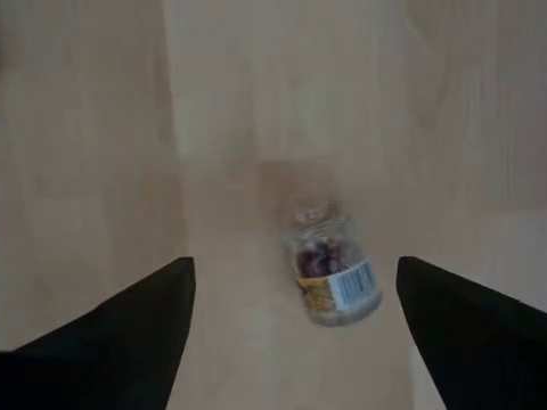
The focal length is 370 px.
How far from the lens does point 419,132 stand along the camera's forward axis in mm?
213

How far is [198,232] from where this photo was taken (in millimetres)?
208

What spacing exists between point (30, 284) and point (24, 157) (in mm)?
70

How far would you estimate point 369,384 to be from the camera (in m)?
0.23

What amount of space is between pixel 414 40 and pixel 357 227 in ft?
0.36

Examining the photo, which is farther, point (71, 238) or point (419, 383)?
point (419, 383)

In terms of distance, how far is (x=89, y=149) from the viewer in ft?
0.65

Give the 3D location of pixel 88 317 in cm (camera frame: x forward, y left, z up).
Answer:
(6.7, 3.4, -2.1)

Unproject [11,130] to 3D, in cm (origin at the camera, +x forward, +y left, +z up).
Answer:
(19.2, 14.0, 4.0)

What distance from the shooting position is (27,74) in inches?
7.46

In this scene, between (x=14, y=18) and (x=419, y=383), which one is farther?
(x=419, y=383)

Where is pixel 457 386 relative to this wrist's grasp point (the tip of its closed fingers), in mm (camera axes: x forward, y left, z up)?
(-30, -32, -19)

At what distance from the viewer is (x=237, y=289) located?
0.702 ft

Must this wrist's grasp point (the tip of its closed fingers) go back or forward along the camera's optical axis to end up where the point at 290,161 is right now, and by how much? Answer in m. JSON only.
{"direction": "forward", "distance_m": 0.099}

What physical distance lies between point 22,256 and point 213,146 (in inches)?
4.84

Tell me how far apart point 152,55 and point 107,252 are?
0.363ft

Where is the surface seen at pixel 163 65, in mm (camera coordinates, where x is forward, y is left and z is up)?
(196, 59, 75)

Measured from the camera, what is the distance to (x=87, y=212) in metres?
0.20

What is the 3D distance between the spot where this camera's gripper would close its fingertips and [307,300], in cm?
11.6

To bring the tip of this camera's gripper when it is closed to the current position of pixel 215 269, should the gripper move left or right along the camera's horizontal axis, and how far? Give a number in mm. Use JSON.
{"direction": "left", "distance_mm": 41}

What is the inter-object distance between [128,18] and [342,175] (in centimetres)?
14.3

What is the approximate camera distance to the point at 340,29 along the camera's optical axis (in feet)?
0.66

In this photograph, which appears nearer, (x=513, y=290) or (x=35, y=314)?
(x=35, y=314)

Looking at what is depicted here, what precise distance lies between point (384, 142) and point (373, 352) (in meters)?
0.13

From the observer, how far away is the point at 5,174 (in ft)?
0.64
